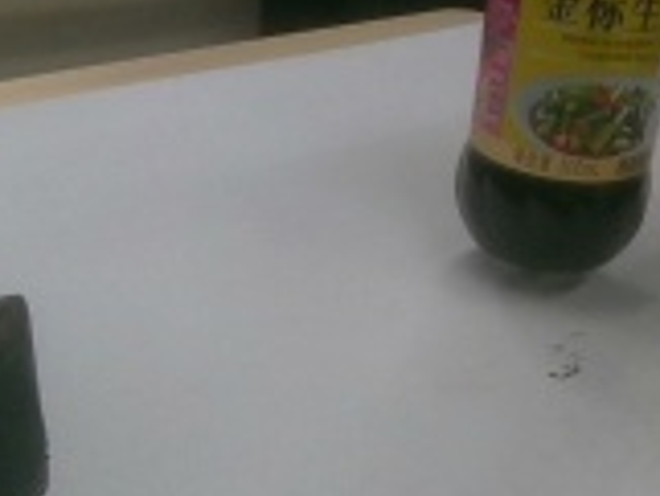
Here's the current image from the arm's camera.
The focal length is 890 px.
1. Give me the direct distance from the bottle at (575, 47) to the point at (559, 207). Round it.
0.05 m
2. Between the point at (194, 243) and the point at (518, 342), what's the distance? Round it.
0.13 m
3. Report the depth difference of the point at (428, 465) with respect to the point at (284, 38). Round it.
-0.43 m
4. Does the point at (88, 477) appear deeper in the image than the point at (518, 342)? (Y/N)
N
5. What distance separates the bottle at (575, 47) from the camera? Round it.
0.26 m
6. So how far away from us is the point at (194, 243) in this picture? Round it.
0.34 m
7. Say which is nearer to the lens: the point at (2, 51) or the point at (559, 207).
the point at (559, 207)
